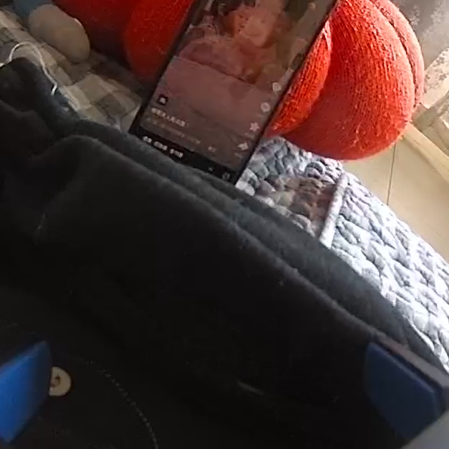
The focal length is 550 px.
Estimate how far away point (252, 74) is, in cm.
32.6
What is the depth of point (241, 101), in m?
0.331
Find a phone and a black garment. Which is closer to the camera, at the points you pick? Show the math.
Phone: at (252, 24), depth ≈ 31.4 cm
Black garment: at (147, 236), depth ≈ 16.9 cm
Comparison: 16.9 < 31.4
Answer: black garment
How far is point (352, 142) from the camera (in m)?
0.394
